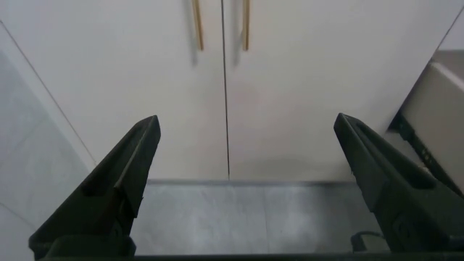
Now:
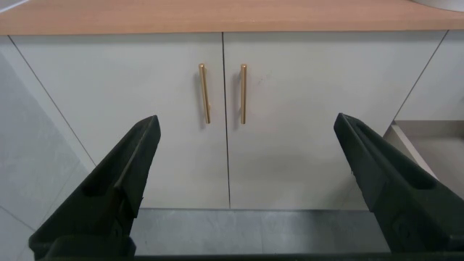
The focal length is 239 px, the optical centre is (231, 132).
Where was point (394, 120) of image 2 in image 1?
[433, 52]
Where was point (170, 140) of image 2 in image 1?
[155, 81]
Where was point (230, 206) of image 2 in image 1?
[230, 178]
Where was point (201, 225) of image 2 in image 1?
[197, 201]
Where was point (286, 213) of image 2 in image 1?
[293, 189]
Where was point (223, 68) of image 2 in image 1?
out of view
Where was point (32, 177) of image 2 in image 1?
out of view
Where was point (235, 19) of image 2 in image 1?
out of view
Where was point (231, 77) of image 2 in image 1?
out of view
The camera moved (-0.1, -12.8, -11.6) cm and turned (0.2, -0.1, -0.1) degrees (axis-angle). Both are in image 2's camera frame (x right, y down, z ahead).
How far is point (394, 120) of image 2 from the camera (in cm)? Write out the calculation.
Same point in image 1: (433, 52)
Lens distortion: small
Without the rotation = (433, 52) rotated by (-0.2, 0.1, 0.1) degrees = (434, 53)
Disparity in y = 53 − 120 = -67 px
Pixels from centre = 53 − 132 = -79 px
Depth = (focal length × move down − pixels from centre × move ahead) ÷ disparity = (239 × (-12.8) − (-79) × (-11.6)) ÷ (-67) = (-3059.2 − 916.4) ÷ (-67) = -3975.6 ÷ (-67) = 59.3 cm
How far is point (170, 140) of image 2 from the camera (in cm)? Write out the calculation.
Same point in image 1: (155, 81)
Lens distortion: small
Without the rotation = (155, 81) rotated by (-0.2, 0.1, 0.1) degrees = (156, 82)
Disparity in y = 82 − 140 = -58 px
Pixels from centre = 82 − 132 = -50 px
Depth = (focal length × move down − pixels from centre × move ahead) ÷ disparity = (239 × (-12.8) − (-50) × (-11.6)) ÷ (-58) = (-3059.2 − 580) ÷ (-58) = -3639.2 ÷ (-58) = 62.7 cm
